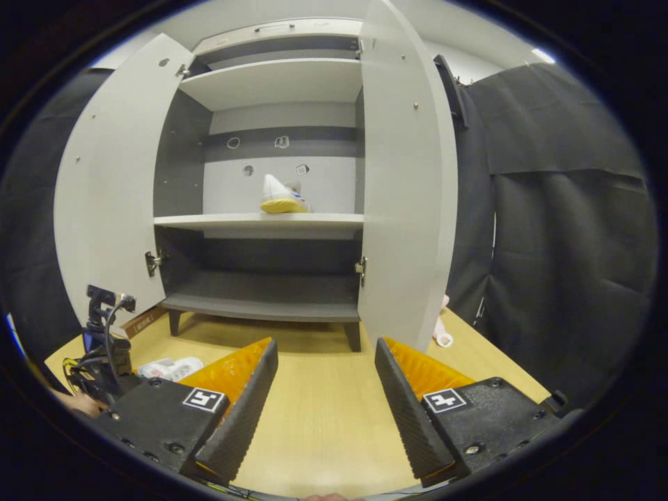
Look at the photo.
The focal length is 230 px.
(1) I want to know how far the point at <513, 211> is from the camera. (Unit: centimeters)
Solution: It's roughly 79.1 centimeters from the lens.
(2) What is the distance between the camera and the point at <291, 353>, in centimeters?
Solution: The point at <291, 353> sits about 43.7 centimeters away.
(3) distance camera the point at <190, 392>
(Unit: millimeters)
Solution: Close to 59 millimeters.
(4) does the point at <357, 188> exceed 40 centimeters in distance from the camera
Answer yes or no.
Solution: Yes.
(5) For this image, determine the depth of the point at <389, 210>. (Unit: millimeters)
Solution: Roughly 268 millimeters.
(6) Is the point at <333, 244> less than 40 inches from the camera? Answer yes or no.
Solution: Yes.
